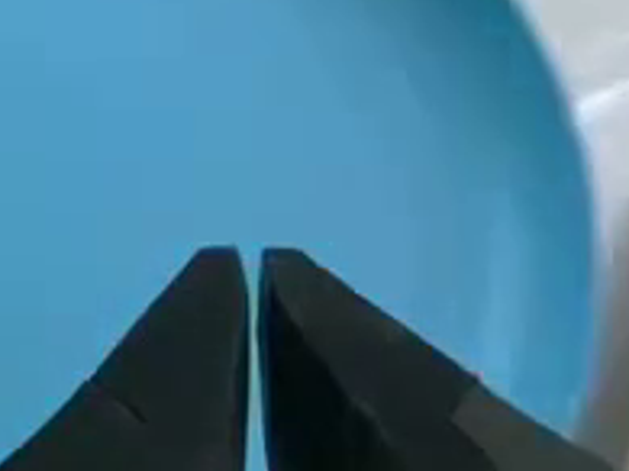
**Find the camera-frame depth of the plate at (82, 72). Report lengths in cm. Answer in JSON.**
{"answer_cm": 29.6}

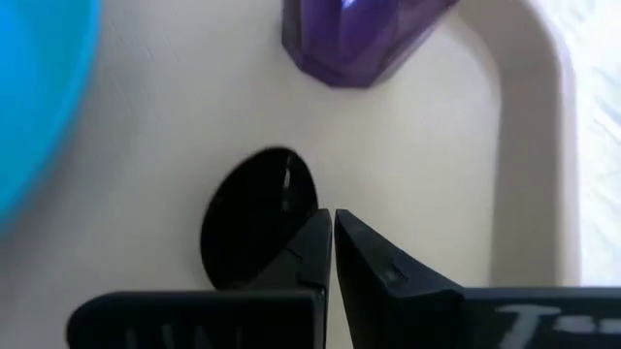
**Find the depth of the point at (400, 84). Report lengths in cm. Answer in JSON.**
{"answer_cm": 16.2}

